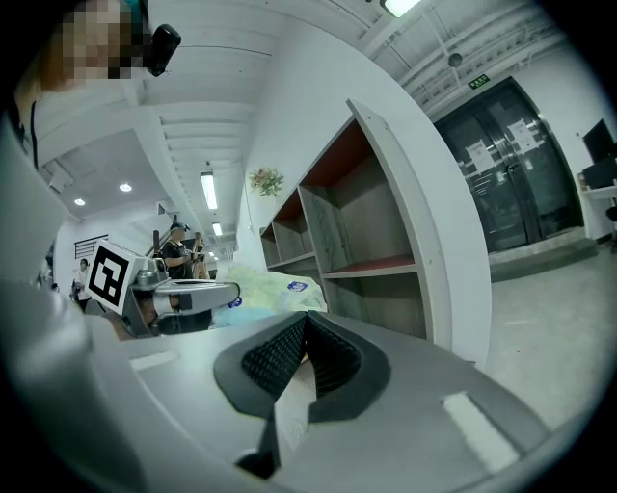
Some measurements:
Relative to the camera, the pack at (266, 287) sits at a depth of 18 cm.
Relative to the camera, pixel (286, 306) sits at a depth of 16 cm.
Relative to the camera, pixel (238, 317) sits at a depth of 16 cm.
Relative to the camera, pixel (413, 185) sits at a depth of 22 cm.
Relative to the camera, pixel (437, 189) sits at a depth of 22 cm.
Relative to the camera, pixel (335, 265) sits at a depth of 41 cm.
